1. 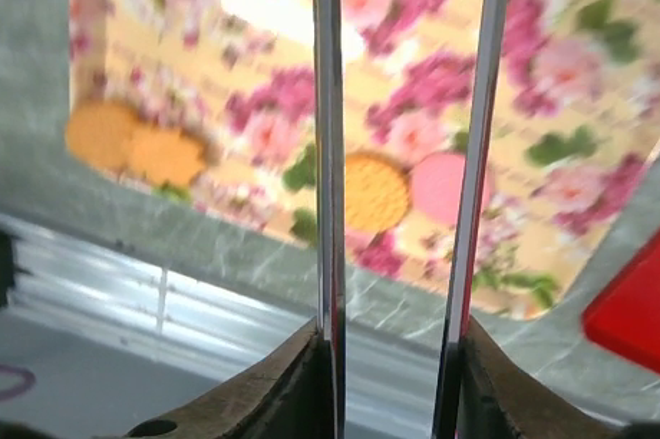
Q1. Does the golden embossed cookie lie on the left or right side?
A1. left

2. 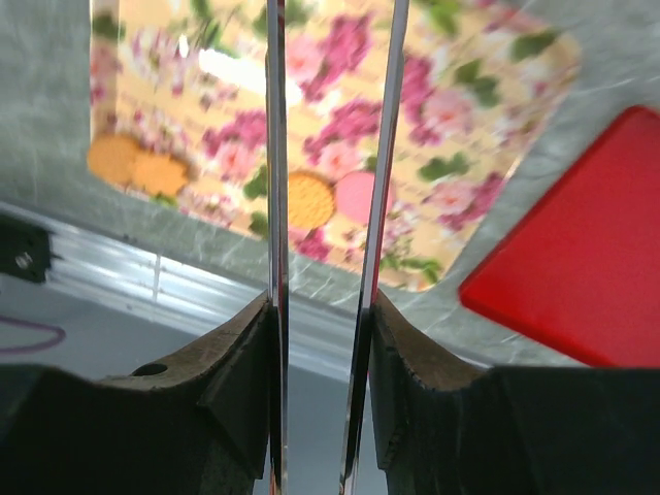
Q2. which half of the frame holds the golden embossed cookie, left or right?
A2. left

